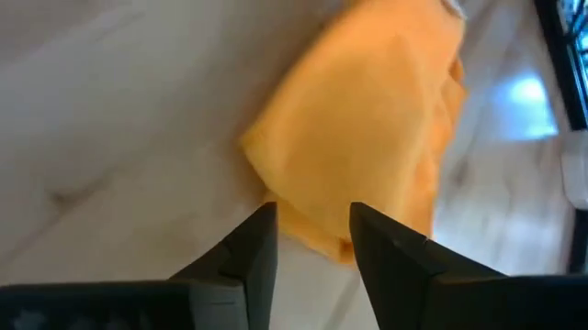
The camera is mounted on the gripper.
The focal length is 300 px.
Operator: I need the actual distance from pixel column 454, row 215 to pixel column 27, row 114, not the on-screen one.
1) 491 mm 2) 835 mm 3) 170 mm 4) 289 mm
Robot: 4
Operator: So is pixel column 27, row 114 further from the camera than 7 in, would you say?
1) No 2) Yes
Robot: 1
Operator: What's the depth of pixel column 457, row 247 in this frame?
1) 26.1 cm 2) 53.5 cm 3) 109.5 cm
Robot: 1
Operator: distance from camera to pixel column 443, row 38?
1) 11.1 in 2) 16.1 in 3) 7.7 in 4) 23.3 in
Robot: 3
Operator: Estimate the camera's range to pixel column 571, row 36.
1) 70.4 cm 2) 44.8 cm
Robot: 2
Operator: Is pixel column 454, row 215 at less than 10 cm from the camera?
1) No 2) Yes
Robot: 1
